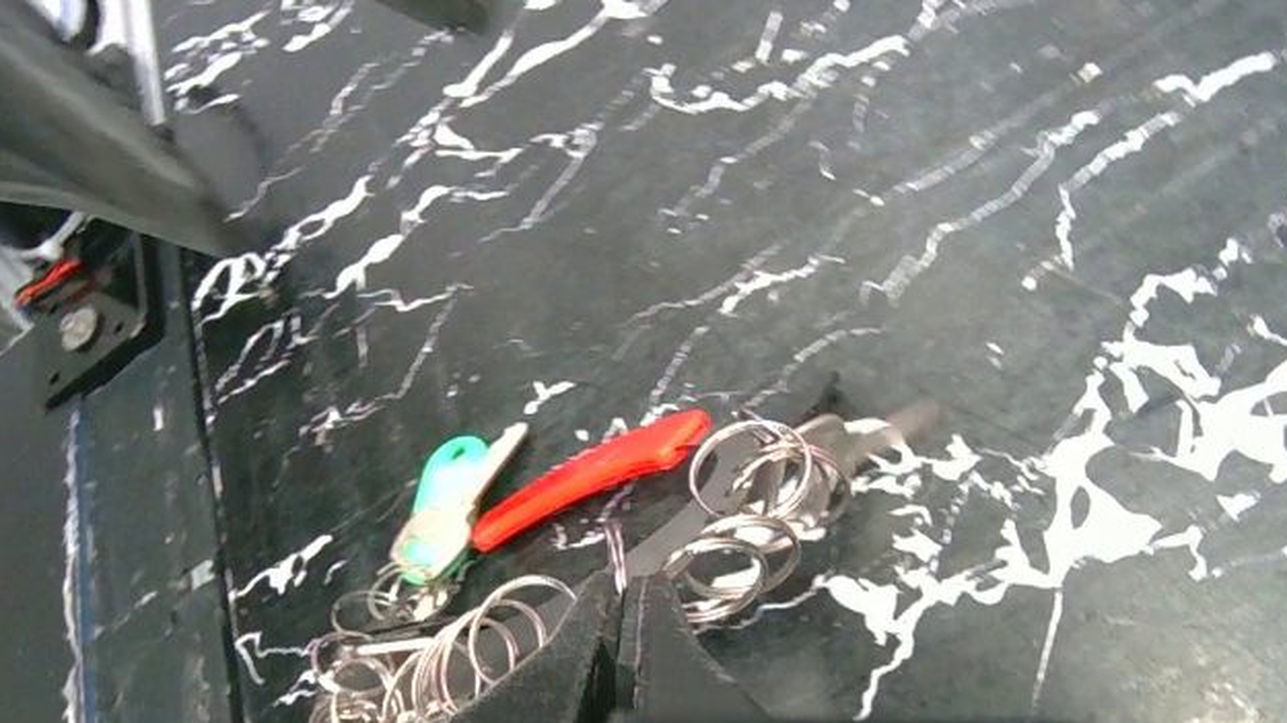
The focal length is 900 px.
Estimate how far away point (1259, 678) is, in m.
0.168
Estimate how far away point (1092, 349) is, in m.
0.200
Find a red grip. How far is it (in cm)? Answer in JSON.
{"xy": [649, 448], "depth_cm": 22.7}
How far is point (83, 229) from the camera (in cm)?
38.8
